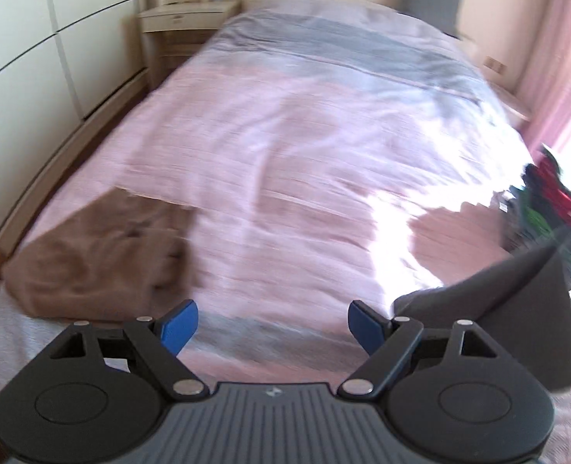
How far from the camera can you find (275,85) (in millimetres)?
846

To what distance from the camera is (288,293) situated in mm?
444

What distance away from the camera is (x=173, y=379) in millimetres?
61

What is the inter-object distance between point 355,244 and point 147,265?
360 mm

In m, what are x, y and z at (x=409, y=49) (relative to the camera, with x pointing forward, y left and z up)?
(1.123, -0.621, 0.897)

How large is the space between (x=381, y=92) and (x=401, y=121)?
0.196m

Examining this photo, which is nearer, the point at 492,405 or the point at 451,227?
the point at 492,405

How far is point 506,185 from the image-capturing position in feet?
2.404

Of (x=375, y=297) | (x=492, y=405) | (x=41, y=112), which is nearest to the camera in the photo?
(x=492, y=405)

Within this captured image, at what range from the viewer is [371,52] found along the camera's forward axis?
111.7 cm

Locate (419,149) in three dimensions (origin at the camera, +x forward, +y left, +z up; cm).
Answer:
(74.9, -38.9, 23.8)

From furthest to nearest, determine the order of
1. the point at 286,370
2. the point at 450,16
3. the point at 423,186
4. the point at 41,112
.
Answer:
the point at 450,16 → the point at 41,112 → the point at 423,186 → the point at 286,370

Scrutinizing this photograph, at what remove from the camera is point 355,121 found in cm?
77.3

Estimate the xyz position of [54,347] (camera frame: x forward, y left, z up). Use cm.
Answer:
(6.3, 7.2, -3.7)

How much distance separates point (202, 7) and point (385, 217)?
1.700 metres

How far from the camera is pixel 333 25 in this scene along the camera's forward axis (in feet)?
3.657

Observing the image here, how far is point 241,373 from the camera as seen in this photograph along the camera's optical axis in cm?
35.8

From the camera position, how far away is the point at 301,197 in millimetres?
576

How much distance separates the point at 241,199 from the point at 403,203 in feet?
1.170

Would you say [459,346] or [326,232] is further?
[326,232]

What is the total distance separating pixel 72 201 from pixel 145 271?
1.024ft

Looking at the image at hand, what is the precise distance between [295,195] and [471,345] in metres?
0.515

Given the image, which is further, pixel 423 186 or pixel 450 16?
pixel 450 16
